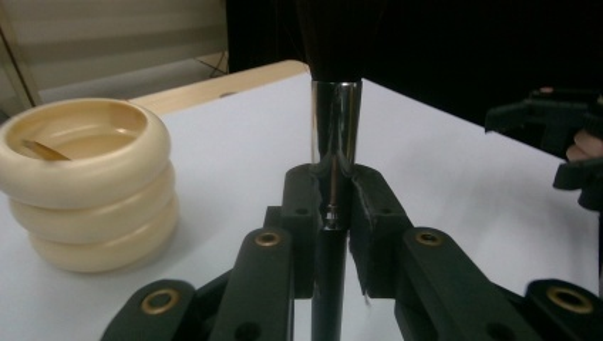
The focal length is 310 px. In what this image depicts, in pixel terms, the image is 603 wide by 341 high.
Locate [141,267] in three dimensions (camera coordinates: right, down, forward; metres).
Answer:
(-0.123, 0.075, 0.236)

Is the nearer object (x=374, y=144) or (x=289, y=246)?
(x=289, y=246)

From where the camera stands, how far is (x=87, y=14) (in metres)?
1.22

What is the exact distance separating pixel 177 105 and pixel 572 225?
0.55m

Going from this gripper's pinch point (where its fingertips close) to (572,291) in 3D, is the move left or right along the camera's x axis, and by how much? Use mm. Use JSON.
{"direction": "right", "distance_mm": 41}

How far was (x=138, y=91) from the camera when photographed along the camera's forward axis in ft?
5.45

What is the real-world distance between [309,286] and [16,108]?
1569 millimetres

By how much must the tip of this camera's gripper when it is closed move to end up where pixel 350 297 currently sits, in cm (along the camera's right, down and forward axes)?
(2.9, 9.3, 12.8)

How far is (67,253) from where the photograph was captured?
20.5cm

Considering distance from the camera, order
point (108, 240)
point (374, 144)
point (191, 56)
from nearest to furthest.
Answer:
point (108, 240) < point (374, 144) < point (191, 56)

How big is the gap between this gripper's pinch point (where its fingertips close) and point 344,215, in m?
0.02

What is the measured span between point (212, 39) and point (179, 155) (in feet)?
5.45

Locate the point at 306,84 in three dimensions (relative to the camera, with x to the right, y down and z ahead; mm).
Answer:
(9, -157, 564)

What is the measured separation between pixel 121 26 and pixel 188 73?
598 millimetres

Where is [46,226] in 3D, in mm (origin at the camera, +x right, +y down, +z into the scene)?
(-157, 35, 188)

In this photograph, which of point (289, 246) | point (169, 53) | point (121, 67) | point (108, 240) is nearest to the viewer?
point (289, 246)

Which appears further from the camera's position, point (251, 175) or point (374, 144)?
point (374, 144)

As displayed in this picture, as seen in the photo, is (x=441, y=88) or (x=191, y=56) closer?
(x=441, y=88)

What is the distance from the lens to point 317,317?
4.05 inches

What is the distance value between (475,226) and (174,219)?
0.990ft

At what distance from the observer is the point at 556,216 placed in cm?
36.2

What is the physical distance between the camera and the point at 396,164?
0.40 meters

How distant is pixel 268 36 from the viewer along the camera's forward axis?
1.48 metres

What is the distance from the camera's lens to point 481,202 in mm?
364

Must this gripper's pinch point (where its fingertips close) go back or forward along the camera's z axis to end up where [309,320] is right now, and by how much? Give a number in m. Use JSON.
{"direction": "forward", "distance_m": 0.110}

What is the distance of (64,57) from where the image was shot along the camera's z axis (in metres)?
1.22

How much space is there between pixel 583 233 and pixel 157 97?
23.55 inches
